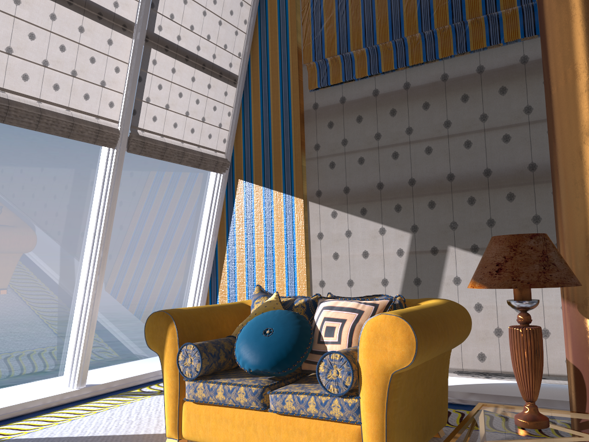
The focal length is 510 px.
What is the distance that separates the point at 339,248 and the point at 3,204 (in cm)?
2391

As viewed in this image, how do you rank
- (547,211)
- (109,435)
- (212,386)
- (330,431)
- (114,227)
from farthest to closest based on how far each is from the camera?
1. (114,227)
2. (547,211)
3. (109,435)
4. (212,386)
5. (330,431)

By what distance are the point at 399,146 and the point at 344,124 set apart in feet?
2.06

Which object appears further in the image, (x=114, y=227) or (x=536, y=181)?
(x=114, y=227)

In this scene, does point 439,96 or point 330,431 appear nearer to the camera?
point 330,431

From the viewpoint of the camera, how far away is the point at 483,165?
14.1 ft

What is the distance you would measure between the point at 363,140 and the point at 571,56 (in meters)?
2.59

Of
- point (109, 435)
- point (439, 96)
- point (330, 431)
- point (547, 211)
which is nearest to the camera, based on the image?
point (330, 431)

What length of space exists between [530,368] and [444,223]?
2495 millimetres

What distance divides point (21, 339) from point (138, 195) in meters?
9.28

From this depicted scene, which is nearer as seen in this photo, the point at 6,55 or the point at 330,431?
the point at 330,431

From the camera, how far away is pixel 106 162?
4478 millimetres

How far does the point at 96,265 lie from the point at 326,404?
9.02 ft

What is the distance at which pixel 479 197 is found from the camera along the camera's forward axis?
4.31m

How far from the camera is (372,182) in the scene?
4.84 meters

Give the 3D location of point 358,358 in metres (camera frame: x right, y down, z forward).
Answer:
(0.31, 0.67, 2.47)

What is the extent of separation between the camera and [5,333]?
24008mm

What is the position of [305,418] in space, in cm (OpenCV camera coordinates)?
(6, 102, 264)

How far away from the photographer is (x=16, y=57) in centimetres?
365

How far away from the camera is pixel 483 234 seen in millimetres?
4270

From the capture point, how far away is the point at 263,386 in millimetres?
2783

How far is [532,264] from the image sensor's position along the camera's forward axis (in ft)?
6.49

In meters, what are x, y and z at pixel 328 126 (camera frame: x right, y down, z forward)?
(0.34, -0.95, 5.13)
